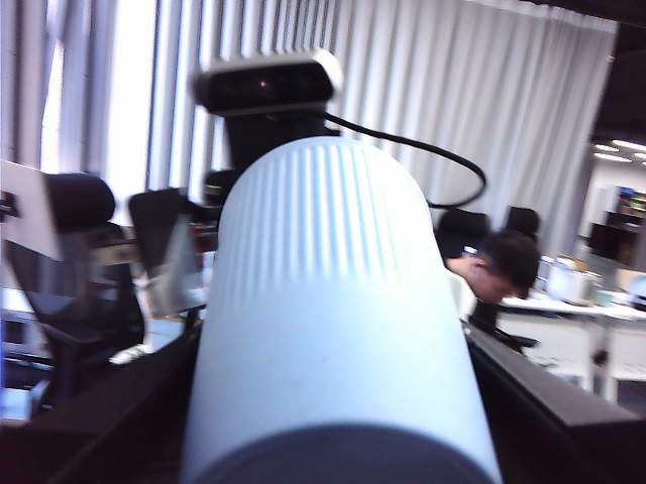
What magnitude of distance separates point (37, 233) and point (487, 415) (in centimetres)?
126.3

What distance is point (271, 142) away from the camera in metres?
0.237

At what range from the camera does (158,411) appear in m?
0.102

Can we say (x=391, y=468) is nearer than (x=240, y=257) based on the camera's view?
Yes

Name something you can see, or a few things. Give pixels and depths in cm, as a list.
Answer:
- pale whitish-blue ribbed cup (328,304): 8.6 cm

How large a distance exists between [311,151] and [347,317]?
4.7cm

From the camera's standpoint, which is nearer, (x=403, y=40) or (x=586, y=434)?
(x=586, y=434)

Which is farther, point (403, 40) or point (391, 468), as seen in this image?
point (403, 40)

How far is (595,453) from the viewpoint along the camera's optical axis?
7.5 centimetres

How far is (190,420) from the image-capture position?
3.46 inches

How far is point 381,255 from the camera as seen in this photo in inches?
3.78

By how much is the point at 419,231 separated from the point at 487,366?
36mm

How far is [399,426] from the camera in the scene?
0.243ft

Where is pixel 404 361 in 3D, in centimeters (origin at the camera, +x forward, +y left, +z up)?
(8.2, -1.3, -2.1)

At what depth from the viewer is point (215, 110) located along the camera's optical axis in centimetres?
22.5

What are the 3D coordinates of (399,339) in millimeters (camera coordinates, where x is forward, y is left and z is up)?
(85, -13, -18)

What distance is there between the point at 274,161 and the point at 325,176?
0.054 ft

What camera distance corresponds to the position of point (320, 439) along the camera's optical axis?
73 mm
